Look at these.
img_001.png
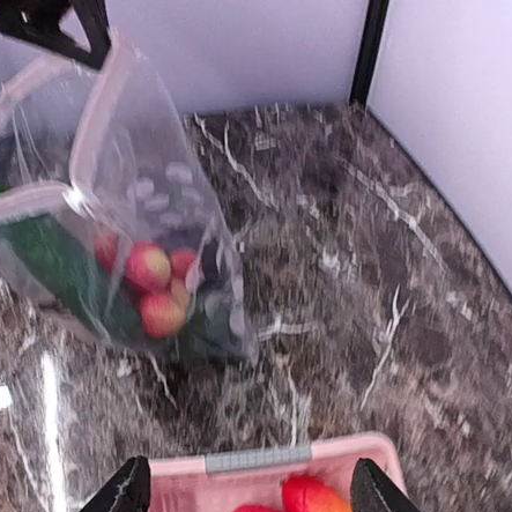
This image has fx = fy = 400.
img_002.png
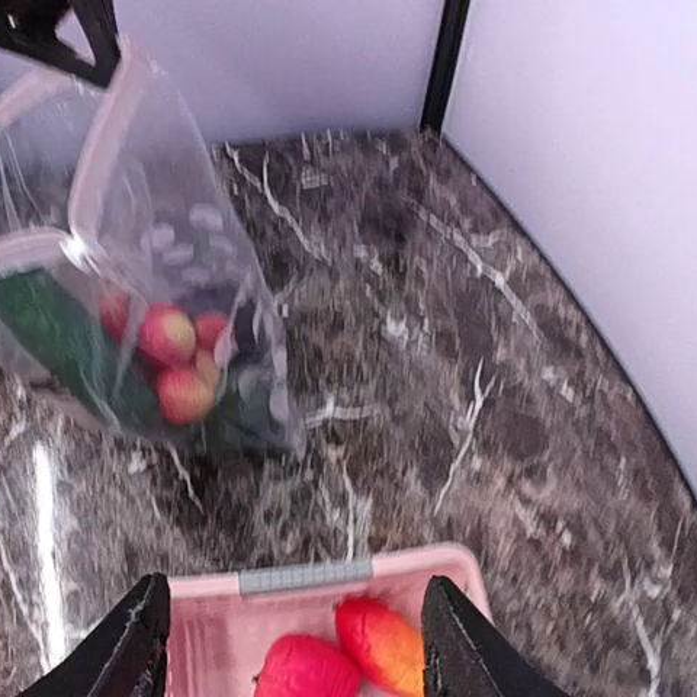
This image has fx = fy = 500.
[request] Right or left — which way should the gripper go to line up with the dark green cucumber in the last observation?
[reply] Left.
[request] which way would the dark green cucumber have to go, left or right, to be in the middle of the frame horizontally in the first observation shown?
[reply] Right.
